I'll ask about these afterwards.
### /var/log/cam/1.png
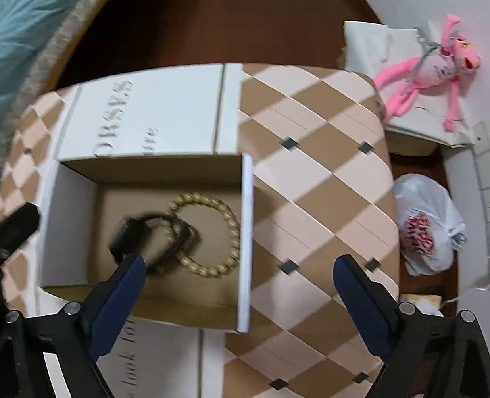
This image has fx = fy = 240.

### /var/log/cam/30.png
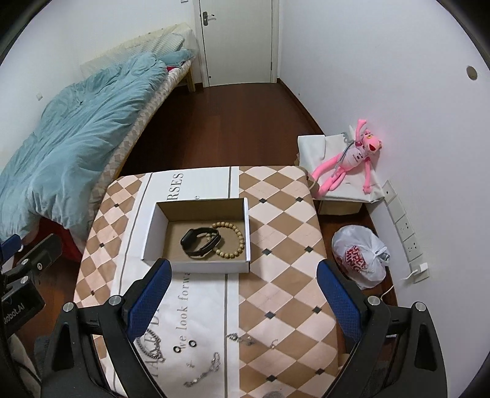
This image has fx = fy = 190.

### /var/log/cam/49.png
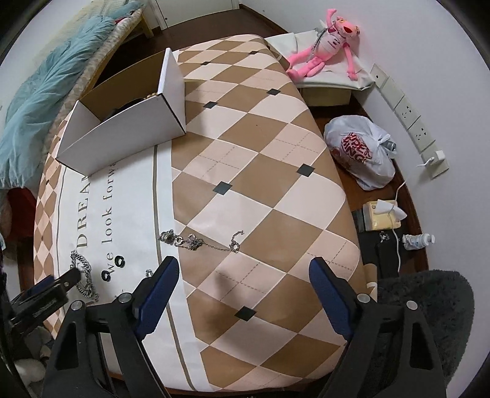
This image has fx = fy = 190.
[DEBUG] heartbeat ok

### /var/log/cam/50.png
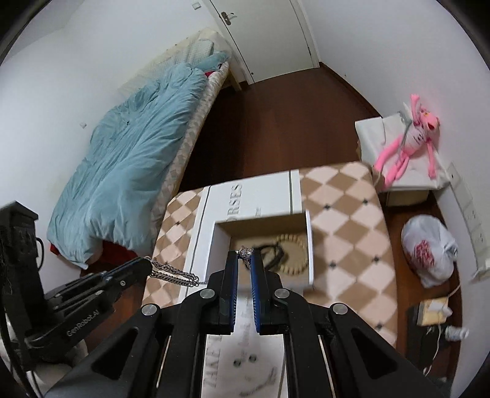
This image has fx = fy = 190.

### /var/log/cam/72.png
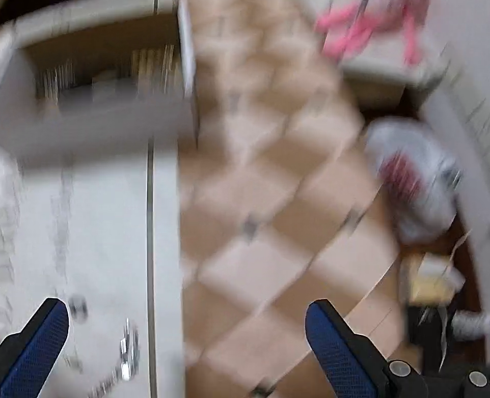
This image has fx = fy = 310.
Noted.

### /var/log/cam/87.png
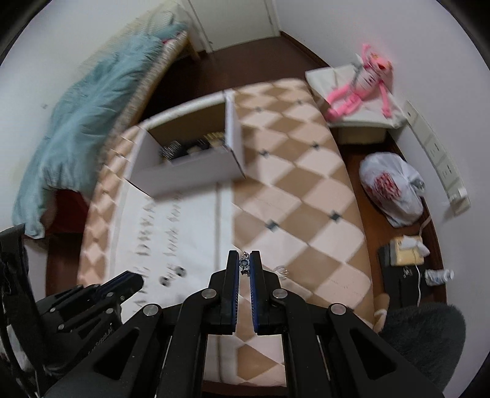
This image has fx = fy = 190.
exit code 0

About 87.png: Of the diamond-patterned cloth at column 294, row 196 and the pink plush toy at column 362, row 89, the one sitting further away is the pink plush toy.
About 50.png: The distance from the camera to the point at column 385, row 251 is 10.2 inches.
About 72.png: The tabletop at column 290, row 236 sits 8.7 inches from the camera.
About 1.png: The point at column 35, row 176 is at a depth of 9.8 inches.
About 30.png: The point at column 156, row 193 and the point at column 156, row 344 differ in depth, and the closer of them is the point at column 156, row 344.
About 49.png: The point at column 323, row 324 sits 5.4 inches from the camera.
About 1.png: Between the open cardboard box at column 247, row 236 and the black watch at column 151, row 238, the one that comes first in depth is the open cardboard box.
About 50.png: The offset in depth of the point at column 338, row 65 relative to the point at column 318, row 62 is -17.4 inches.
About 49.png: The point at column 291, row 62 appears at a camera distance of 20.9 inches.
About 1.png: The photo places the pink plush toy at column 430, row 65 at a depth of 17.3 inches.
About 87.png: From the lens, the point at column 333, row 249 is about 8.1 inches away.
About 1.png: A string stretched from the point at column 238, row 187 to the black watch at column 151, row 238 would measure 3.8 inches.
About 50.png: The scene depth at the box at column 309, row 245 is 10.4 inches.
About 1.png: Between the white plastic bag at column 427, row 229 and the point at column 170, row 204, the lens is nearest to the point at column 170, row 204.
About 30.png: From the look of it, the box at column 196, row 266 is 11.4 inches from the camera.
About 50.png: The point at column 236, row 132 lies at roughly 57.2 inches from the camera.
